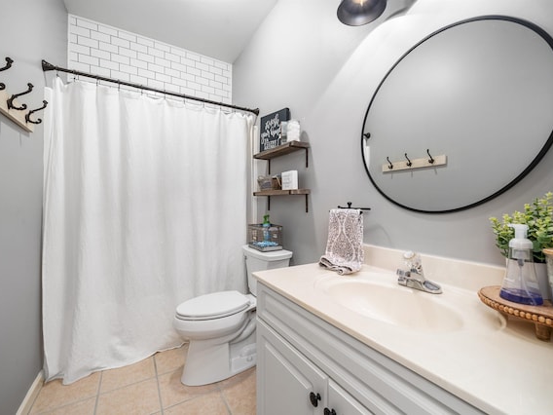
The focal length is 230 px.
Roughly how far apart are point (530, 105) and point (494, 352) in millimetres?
729

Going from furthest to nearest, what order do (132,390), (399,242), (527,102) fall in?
(132,390), (399,242), (527,102)

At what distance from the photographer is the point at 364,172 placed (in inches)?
47.1

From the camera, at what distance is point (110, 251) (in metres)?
1.70

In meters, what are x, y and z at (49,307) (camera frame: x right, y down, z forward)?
(-1.43, 0.63, 1.51)

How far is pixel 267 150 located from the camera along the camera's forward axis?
5.79ft

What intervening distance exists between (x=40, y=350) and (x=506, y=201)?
252 centimetres

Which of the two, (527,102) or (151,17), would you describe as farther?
(151,17)

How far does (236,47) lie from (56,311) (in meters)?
2.61

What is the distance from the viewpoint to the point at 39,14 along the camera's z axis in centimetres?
140

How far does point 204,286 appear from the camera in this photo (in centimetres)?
200

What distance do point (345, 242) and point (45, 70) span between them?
2.09 metres

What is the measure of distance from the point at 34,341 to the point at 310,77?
7.66ft

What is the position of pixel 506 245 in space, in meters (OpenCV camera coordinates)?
(0.66, 0.11, 0.66)

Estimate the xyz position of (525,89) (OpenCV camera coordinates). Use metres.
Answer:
(0.78, -0.37, 0.71)

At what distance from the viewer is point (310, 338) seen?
2.43 feet

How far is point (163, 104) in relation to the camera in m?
1.88

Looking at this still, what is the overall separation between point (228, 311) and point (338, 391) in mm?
972

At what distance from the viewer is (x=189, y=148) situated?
1.96 m

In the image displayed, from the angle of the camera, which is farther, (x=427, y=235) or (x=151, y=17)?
(x=151, y=17)

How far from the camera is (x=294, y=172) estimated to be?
5.00 feet

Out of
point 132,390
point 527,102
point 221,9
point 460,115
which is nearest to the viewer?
point 527,102

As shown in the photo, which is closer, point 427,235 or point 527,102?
point 527,102
